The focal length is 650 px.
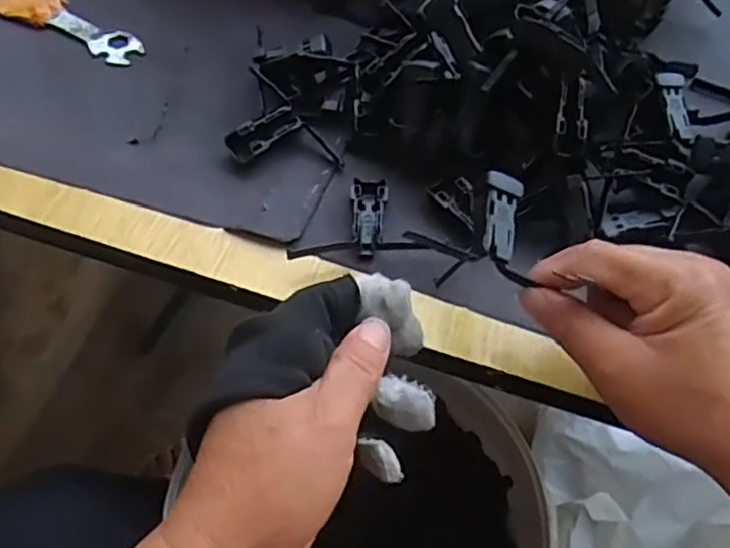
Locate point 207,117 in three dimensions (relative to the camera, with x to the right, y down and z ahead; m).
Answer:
(-0.098, -0.098, 0.404)

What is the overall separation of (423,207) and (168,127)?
16.6 centimetres

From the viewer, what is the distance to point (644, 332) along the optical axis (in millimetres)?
258

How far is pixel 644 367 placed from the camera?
0.253 m

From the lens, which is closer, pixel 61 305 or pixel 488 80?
pixel 488 80

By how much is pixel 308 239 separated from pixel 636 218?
182 millimetres

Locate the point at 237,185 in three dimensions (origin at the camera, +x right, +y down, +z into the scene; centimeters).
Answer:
(-7.4, -5.1, 37.6)

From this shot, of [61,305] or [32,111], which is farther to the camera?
[61,305]

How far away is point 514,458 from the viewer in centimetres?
53.2

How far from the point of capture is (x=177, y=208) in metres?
0.369

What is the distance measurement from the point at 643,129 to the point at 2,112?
15.53 inches

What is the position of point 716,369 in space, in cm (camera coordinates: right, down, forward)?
(13.0, 3.5, 24.0)

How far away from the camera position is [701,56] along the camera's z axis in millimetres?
457

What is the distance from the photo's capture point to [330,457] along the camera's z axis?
23.6cm

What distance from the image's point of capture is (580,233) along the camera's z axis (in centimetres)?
34.3

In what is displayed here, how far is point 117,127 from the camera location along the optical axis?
40.1 cm

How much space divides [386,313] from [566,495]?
475 millimetres

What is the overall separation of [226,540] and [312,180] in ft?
0.711

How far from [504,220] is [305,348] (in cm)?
11.0

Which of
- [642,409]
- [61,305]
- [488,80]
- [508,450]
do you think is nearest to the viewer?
[642,409]

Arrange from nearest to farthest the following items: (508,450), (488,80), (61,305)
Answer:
(488,80) < (508,450) < (61,305)

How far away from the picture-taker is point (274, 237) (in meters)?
0.357
